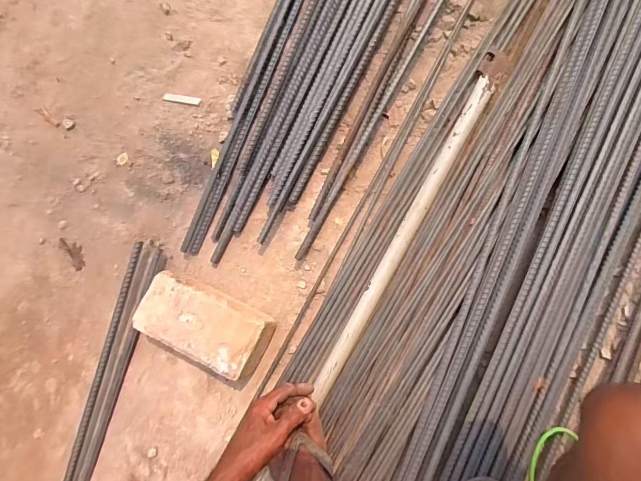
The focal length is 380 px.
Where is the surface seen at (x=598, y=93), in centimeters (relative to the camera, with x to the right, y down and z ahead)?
(44.8, -23.6, 56.2)

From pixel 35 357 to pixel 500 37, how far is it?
41.35 inches

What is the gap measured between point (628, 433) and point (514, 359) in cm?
33.6

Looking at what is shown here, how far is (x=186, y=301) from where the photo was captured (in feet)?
2.117

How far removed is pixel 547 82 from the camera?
0.592 m

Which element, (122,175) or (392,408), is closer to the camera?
(392,408)

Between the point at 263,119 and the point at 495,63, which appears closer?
the point at 495,63

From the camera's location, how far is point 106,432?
71.9 centimetres

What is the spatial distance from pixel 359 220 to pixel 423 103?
0.249 meters

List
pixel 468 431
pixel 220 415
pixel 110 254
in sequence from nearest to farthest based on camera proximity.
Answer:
1. pixel 468 431
2. pixel 220 415
3. pixel 110 254

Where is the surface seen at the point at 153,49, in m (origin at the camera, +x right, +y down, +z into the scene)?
(-0.323, -0.374, 0.777)

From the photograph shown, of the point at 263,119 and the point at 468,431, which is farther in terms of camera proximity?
the point at 263,119

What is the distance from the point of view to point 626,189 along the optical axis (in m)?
0.573

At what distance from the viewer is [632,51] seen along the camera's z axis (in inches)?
22.03

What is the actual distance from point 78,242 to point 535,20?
3.094 feet

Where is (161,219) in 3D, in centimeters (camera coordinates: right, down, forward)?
(-30.0, -4.0, 75.8)

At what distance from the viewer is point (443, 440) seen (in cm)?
56.1

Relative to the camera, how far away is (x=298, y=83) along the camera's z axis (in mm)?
698

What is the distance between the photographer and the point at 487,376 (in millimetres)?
576

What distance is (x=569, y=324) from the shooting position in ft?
1.902

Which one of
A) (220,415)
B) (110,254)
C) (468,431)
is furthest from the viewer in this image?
(110,254)

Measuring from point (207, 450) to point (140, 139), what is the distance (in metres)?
0.589

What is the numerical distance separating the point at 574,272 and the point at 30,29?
1175mm
